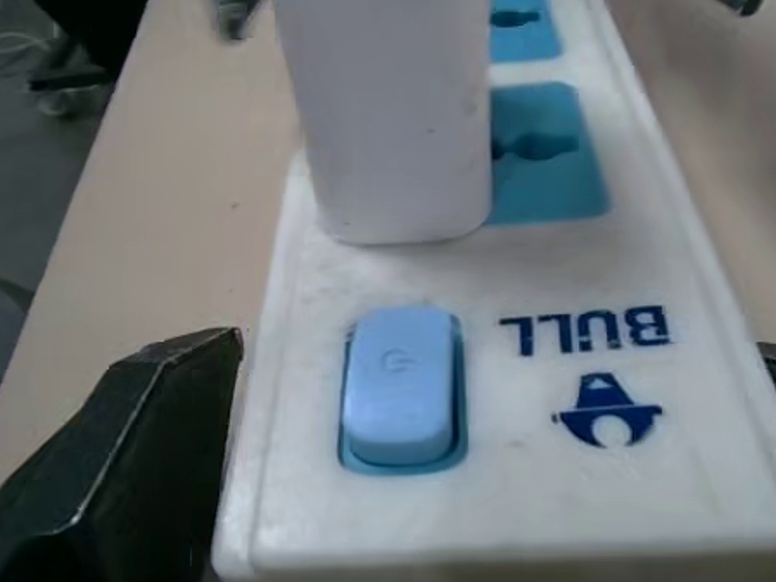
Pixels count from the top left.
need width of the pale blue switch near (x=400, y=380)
1.1cm
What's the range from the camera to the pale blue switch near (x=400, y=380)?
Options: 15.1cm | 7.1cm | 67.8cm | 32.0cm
7.1cm
